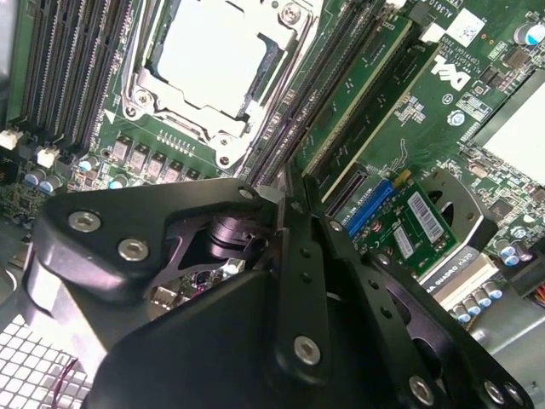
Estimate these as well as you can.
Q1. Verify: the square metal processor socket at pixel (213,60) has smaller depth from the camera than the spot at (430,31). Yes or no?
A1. No.

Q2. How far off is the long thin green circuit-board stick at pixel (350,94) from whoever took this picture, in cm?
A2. 15.6 cm.

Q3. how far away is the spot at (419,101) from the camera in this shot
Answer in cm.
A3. 16.9 cm.

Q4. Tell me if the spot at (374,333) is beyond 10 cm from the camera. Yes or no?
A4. No.

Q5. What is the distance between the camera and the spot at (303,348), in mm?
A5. 65 mm.

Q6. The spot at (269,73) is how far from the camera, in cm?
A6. 16.2 cm.

